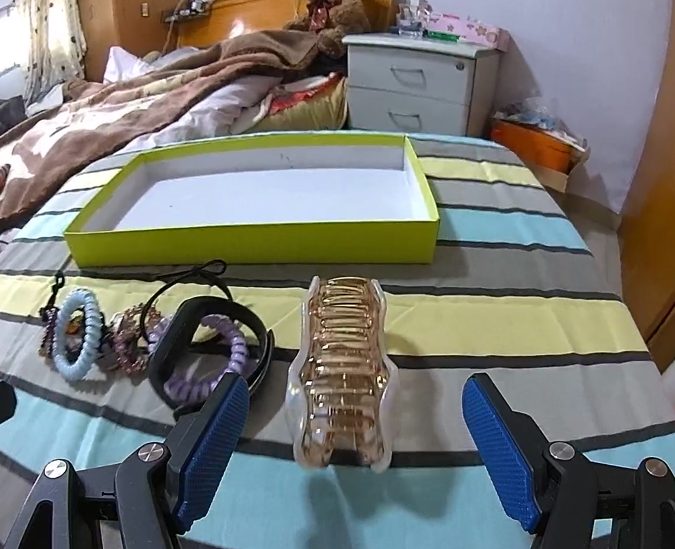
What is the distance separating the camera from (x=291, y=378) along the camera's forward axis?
0.385ft

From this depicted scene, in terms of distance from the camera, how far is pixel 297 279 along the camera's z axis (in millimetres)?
220

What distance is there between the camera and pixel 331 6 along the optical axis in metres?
0.98

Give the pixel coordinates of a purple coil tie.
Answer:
[208, 368]

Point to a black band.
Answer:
(188, 328)

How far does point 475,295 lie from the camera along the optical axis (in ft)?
0.67

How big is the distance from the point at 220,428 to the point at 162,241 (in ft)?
0.55

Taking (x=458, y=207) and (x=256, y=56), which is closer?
(x=458, y=207)

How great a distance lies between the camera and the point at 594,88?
3.009 ft

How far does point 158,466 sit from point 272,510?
74 mm

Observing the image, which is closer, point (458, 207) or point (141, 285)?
point (141, 285)

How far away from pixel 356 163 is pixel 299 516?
29.4 centimetres

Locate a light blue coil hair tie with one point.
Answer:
(75, 342)

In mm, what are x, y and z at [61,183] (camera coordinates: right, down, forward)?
(-509, -172, 500)

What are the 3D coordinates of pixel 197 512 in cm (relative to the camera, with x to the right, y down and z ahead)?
(-3.3, 5.4, 6.5)

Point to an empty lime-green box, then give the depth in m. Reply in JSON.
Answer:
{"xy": [251, 246], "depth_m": 0.222}

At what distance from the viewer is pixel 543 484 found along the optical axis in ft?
0.20

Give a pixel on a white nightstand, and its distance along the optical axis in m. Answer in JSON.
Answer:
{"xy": [414, 89], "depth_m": 0.903}

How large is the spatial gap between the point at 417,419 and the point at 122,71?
7.069 feet

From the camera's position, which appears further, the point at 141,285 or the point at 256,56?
the point at 256,56

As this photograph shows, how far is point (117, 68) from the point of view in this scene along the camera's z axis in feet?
4.83

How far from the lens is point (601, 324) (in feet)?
0.59
